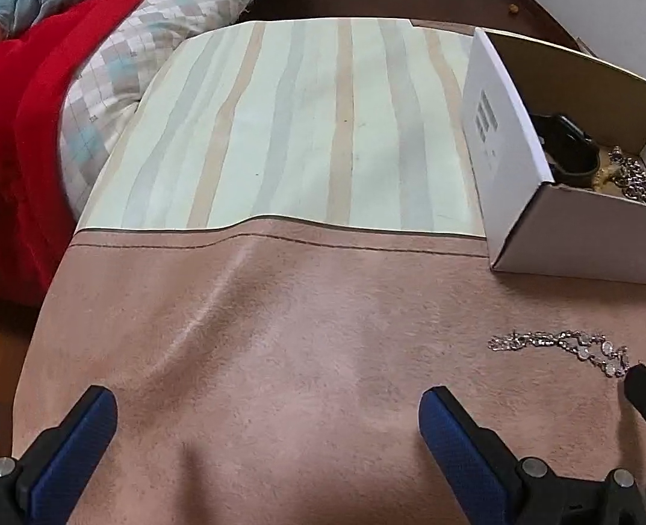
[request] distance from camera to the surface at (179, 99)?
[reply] 255 millimeters.
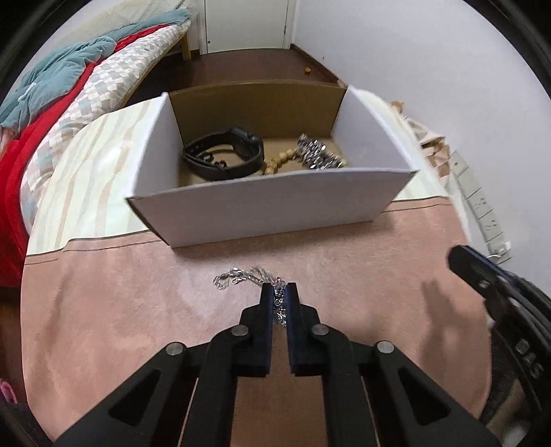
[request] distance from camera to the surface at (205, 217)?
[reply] 122 millimeters.
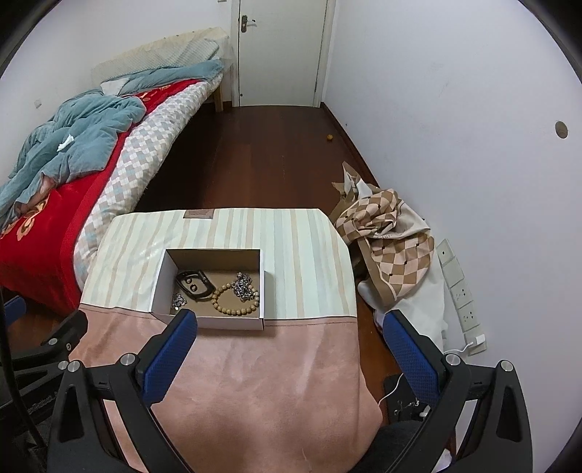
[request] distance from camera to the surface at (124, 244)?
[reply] 418 millimeters.
